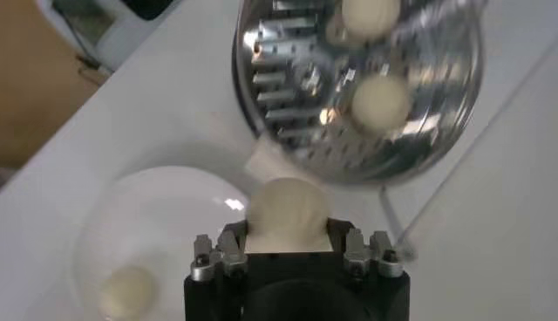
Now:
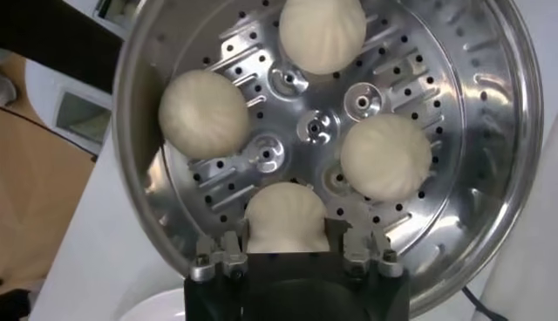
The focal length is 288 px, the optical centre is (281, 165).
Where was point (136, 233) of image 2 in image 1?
[158, 116]
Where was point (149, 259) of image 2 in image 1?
[162, 141]
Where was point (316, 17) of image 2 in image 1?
out of view
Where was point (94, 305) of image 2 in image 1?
[101, 164]
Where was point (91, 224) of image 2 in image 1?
[121, 95]
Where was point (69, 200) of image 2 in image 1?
[29, 90]
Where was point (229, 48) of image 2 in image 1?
out of view
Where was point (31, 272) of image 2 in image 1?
out of view
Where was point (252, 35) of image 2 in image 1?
out of view
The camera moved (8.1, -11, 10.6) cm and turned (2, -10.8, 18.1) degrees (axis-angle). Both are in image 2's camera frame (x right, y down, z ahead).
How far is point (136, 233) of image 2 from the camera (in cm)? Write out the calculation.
In image 1: (158, 116)
Lens distortion: small
Corrected for the turn = (158, 116) rotated by (-2, 10.8, -18.1) degrees = (211, 159)
Shift in x = 211 - 136 = 75 px
Pixels from centre = 211 - 281 = -70 px
Depth = (focal length * move right - pixels from centre * move ahead) / shift = (288 * 8.1 - (-70) * 10.6) / 75 = (2332.8 - (-742)) / 75 = 3074.8 / 75 = 41.0 cm
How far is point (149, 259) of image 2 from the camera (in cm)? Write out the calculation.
In image 1: (162, 141)
Lens distortion: small
Corrected for the turn = (162, 141) rotated by (-2, 10.8, -18.1) degrees = (221, 180)
Shift in y = 180 - 259 = -79 px
Pixels from centre = 180 - 165 = 15 px
Depth = (focal length * move down - pixels from centre * move ahead) / shift = (288 * (-11) - 15 * 10.6) / (-79) = (-3168 - 159) / (-79) = -3327 / (-79) = 42.1 cm
